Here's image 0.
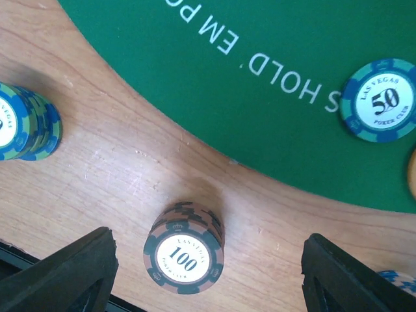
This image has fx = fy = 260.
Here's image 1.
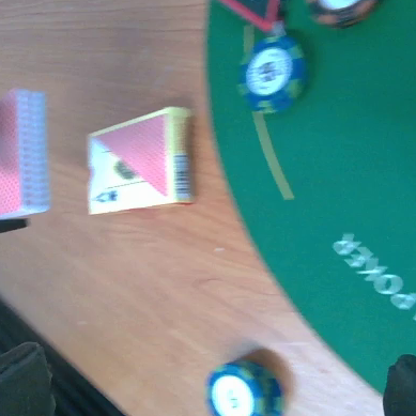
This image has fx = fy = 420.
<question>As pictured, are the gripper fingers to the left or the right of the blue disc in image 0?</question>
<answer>left</answer>
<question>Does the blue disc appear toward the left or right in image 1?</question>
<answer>right</answer>
